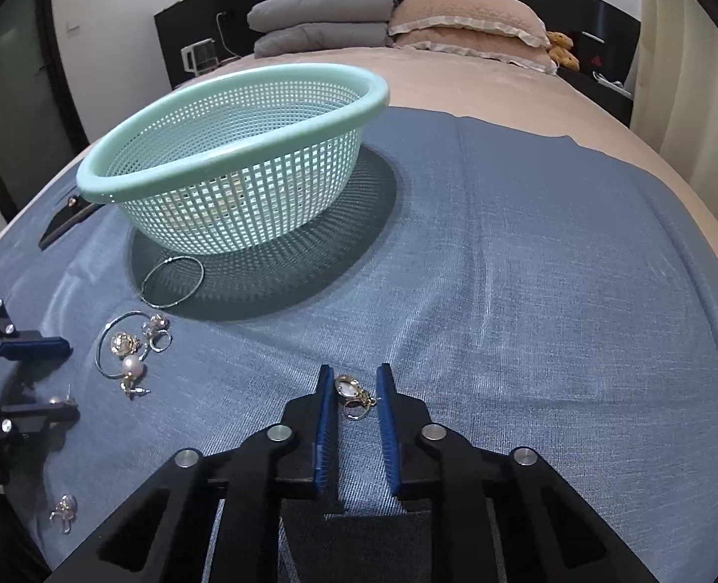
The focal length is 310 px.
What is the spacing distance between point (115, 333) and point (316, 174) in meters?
0.14

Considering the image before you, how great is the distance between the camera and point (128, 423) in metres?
0.10

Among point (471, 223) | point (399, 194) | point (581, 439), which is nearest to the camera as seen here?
point (581, 439)

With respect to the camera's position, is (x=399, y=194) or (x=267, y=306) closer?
(x=267, y=306)

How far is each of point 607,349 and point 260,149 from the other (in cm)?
17.7

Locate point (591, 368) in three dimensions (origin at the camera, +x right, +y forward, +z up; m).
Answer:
(0.107, 0.106, -0.034)

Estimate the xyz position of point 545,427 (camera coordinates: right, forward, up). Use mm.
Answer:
(74, 94, -52)

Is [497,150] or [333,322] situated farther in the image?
[497,150]

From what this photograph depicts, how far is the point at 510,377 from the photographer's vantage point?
0.361 ft

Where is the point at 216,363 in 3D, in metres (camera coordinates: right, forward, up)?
(-0.064, 0.124, -0.032)

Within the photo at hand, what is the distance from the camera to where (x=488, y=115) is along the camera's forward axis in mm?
306

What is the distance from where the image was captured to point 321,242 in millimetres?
170

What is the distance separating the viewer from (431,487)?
0.06 meters

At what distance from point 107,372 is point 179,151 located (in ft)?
0.64

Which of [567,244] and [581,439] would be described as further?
[567,244]

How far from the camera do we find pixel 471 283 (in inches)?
5.62

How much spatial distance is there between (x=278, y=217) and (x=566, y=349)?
153mm

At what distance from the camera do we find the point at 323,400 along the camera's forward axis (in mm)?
94

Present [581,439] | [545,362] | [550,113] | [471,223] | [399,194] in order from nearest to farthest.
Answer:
[581,439], [545,362], [471,223], [399,194], [550,113]

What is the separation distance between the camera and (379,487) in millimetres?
88

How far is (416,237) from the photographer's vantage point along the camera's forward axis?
166 mm

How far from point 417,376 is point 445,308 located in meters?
0.04

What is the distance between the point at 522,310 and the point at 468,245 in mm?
48
